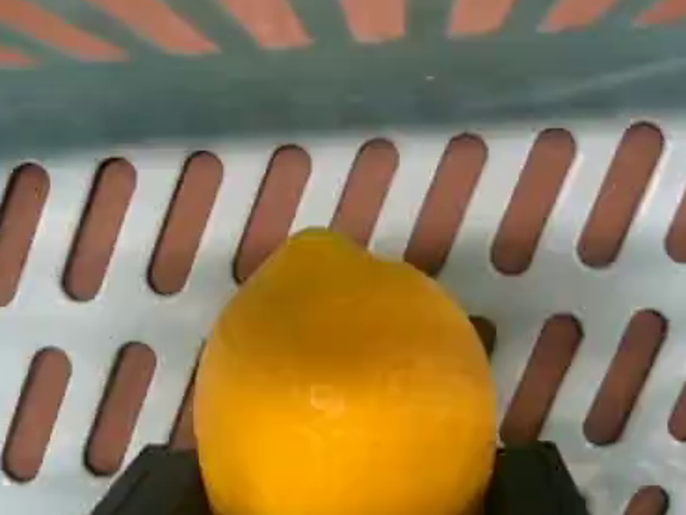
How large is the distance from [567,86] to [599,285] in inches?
1.97

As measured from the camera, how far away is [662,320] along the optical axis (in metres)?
0.18

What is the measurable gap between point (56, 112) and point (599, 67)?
0.13 m

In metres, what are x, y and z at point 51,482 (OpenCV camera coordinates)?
(-0.076, 0.059, 0.196)

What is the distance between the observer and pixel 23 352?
0.626 feet

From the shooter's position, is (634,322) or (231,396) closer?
(231,396)

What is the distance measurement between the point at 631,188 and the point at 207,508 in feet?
0.40

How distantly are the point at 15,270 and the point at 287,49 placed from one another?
9.1cm

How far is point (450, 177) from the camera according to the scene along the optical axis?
0.18 m

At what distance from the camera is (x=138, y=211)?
7.22 inches

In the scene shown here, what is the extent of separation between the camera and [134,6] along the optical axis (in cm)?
12.1

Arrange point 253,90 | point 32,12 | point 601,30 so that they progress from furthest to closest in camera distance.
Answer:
point 253,90, point 601,30, point 32,12

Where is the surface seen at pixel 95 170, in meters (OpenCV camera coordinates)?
(-0.061, -0.022, 0.183)

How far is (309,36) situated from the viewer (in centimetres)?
14.6

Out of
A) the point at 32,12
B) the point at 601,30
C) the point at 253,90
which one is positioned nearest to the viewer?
the point at 32,12

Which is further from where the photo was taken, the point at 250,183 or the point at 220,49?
the point at 250,183

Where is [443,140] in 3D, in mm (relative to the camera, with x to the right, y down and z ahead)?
(25, -29, 175)

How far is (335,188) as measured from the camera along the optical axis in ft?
0.59

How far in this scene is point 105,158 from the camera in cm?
18.2

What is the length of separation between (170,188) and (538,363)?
0.10 m

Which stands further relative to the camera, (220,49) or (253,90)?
(253,90)

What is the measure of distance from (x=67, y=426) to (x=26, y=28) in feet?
0.35

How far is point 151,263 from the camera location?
0.609ft
